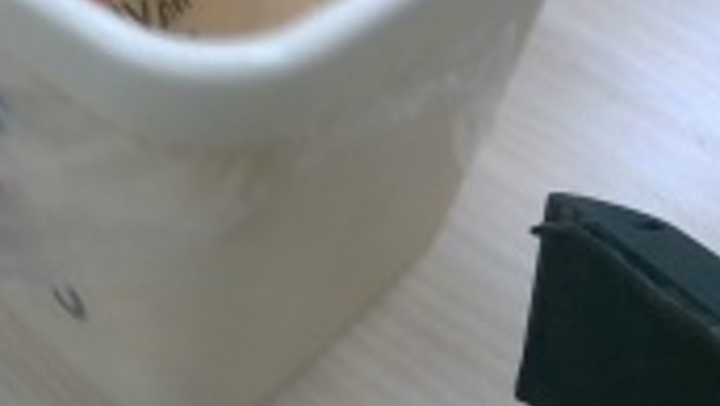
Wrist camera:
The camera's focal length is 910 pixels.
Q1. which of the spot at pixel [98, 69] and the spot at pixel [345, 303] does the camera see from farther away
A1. spot at pixel [345, 303]

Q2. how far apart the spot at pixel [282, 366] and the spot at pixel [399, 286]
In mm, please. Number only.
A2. 63

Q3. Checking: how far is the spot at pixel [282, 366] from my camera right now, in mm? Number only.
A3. 253

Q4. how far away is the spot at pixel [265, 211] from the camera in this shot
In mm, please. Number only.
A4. 175

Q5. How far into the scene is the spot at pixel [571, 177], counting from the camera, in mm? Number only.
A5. 350

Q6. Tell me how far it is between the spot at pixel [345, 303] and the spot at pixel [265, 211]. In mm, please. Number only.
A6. 96

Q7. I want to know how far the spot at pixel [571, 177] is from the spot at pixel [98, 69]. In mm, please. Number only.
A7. 236

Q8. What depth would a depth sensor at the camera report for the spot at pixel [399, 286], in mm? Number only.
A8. 304

